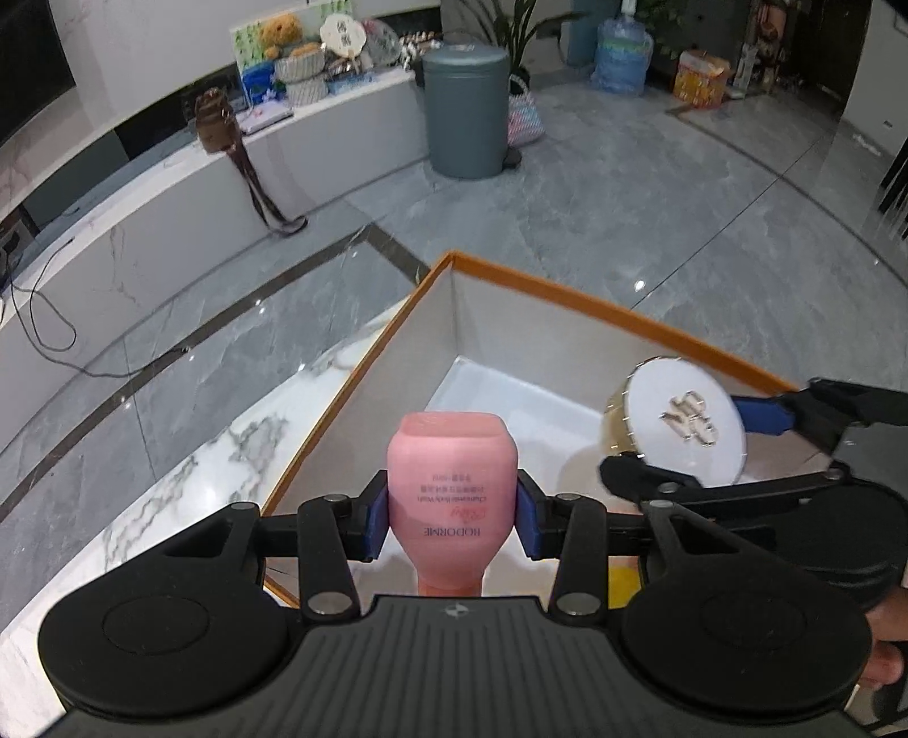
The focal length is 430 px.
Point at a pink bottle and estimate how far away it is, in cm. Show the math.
Location: (452, 477)
Endpoints: (389, 504), (515, 504)
Apparent span = 515 − 389 = 126 px
Actual span ≈ 3.7 cm
Distance from the camera = focal length × actual span / apparent span = 430 × 3.7 / 126 = 12.6 cm
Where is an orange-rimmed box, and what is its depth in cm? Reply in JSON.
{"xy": [573, 295], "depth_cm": 23.3}
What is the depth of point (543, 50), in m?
1.47
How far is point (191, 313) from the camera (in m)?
0.95
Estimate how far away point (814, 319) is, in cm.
87.1
